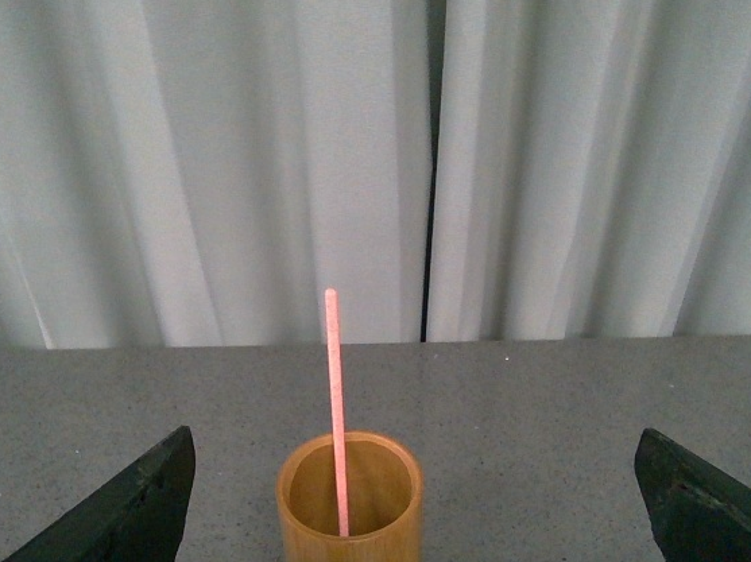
The approach-axis offset between the TCP and the holder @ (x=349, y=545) is 9.5 centimetres.
The horizontal and vertical correction to target the holder is 1.4 centimetres left and 15.4 centimetres down.
The remaining forward travel before the fingers are even with the chopstick is 17.2 centimetres.
Centering the tool tip on the chopstick calls for a sideways translation of 2.3 centimetres left.
